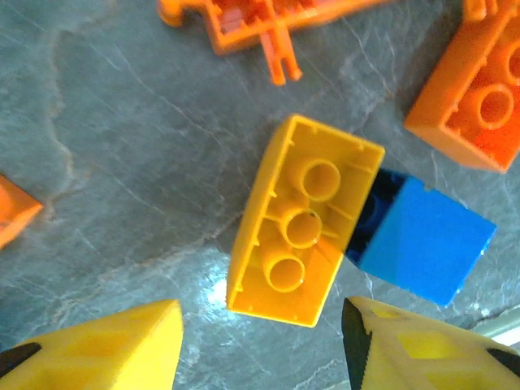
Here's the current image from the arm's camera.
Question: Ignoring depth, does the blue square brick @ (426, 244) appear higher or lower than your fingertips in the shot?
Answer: higher

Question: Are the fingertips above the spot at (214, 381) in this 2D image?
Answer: yep

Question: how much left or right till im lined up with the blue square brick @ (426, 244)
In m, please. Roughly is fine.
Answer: 0.05 meters to the right

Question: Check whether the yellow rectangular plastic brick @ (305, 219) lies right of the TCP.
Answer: yep

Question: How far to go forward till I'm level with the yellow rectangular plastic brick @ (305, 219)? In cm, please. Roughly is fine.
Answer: approx. 2 centimeters

